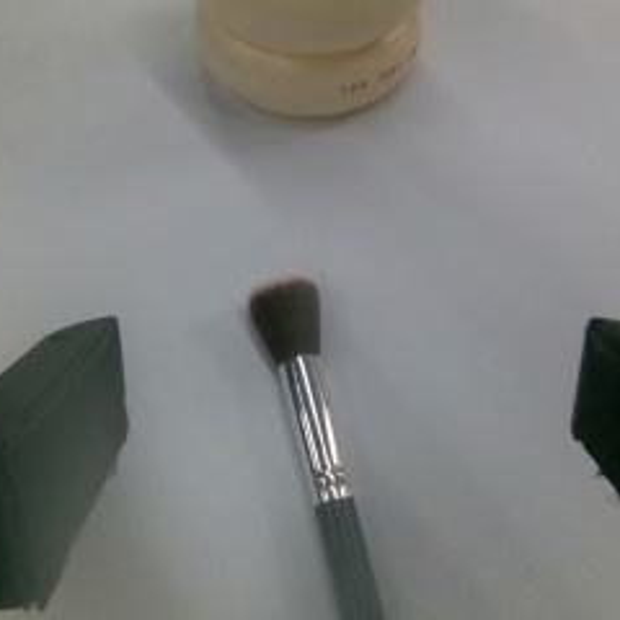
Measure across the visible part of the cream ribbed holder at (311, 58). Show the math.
Real size ≈ 9.0 cm
Edges: (205, 58), (414, 58)
Size in the image = 414 - 205 = 209 px
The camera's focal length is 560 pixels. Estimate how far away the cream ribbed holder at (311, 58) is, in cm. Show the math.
Depth = focal length × real size / size in the image = 560 × 9.0 / 209 = 24.1 cm
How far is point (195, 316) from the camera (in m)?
0.201
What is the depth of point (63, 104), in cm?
25.2
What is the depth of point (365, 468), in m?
0.175
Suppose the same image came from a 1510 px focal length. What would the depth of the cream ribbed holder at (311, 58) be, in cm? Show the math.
Depth = focal length × real size / size in the image = 1510 × 9.0 / 209 = 65.0 cm
